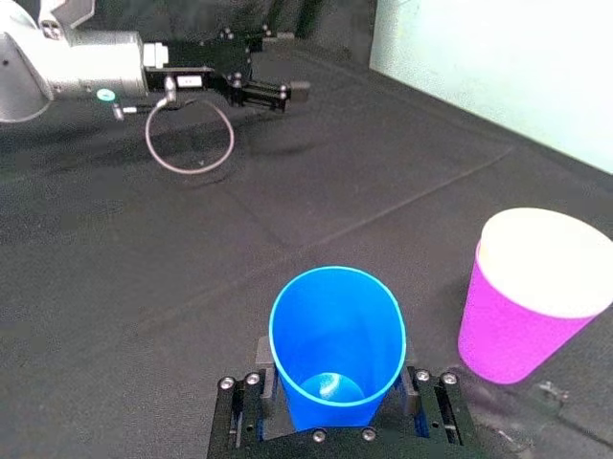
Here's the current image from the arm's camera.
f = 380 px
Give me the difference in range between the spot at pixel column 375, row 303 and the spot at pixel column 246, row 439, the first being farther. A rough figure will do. 4 centimeters.
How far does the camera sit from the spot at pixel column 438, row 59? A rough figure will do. 85 centimeters.
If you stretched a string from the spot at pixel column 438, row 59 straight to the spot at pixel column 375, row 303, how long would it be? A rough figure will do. 84 centimeters.
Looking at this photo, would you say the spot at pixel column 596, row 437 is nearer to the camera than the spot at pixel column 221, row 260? Yes.
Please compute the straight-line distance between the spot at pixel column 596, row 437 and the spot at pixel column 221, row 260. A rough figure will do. 27 centimeters.
